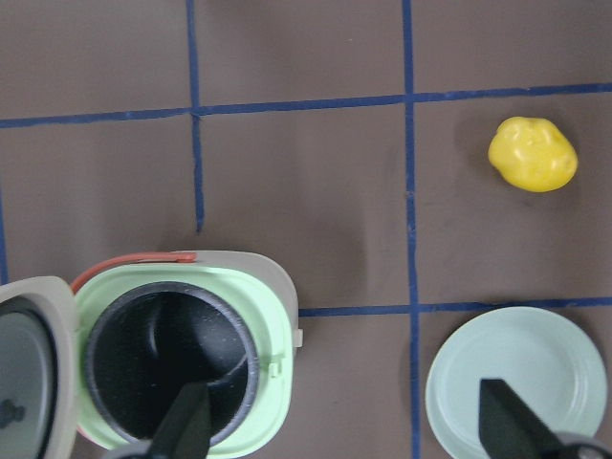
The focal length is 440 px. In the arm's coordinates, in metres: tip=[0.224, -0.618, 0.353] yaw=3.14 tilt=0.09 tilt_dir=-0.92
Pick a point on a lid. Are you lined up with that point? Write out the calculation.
Lid: at (39, 322)
Spot straight below the gripper: (337, 273)
Gap right in the image ≈ -0.228 m
Gap up in the image ≈ -0.013 m
Image right, in the arm's axes = (cos(yaw), sin(yaw)) = (cos(3.14), sin(3.14)) = (-1.000, 0.002)
Image up, in the arm's axes = (-sin(yaw), cos(yaw)) = (-0.002, -1.000)
Move = gap right × image right + gap up × image up = -0.228 × (-1.000, 0.002) + (-0.013) × (-0.002, -1.000) = (0.228, 0.013) m
Goal = tip + move = (0.224, -0.618) + (0.228, 0.013) = (0.452, -0.605) m
Distance to move = √(0.228² + 0.013²) = 0.228 m
Lined up (within 0.02 m)? 0.228 ≥ 0.02, so no
